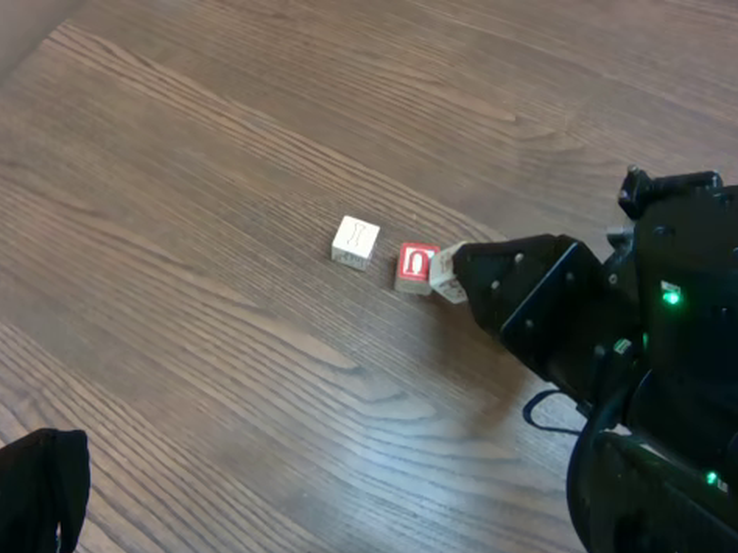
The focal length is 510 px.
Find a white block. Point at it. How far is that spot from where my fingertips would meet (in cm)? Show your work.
Where the fingertips would meet: at (312, 460), depth ≈ 9.5 cm
White block: at (354, 242), depth ≈ 39.8 cm
Ahead = object depth - fingertip depth = 39.8 - 9.5 = 30.3 cm
Right of the fingertips ≈ 3.0 cm
Down from the fingertips ≈ -6.4 cm
Distance = √(ahead² + right² + down²) = √(30.3² + 3.0² + (-6.4)²) = 31.1 cm
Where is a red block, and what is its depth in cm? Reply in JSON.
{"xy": [414, 267], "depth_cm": 38.8}
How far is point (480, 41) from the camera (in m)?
0.508
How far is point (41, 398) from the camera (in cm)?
39.0
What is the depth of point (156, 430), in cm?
38.0
